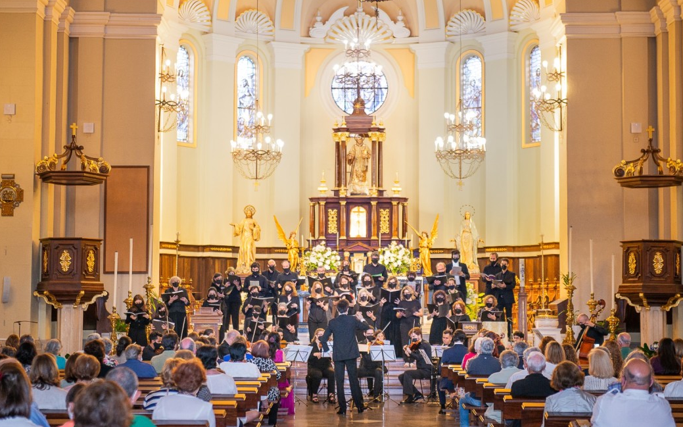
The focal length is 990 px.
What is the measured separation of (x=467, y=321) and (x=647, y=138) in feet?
15.7

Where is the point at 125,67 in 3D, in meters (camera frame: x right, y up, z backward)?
(-4.24, 2.87, -19.40)

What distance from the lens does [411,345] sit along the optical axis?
15.1m

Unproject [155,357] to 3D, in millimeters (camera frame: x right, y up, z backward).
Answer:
(-2219, -1717, -11769)

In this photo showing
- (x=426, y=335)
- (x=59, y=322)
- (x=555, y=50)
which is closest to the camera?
(x=59, y=322)

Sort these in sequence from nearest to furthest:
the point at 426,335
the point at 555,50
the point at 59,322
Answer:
the point at 59,322 → the point at 426,335 → the point at 555,50

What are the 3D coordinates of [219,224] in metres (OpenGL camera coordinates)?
(-3.09, -0.28, -24.92)

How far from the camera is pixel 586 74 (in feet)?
63.3

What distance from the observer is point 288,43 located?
26.1 meters

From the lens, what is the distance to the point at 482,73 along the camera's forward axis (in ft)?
84.9

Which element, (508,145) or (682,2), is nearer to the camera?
(682,2)

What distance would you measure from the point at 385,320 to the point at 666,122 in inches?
254

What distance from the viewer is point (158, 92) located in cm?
2169

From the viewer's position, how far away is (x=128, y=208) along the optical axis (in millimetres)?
19193

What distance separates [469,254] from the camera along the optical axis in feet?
77.3

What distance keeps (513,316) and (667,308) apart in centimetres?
547

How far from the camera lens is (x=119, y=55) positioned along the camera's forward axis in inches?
764

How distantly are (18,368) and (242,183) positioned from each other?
67.0 ft

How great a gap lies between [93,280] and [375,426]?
6.05 m

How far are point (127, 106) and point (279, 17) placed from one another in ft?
25.6

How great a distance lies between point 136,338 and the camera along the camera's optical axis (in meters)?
16.7

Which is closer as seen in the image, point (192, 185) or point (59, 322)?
point (59, 322)
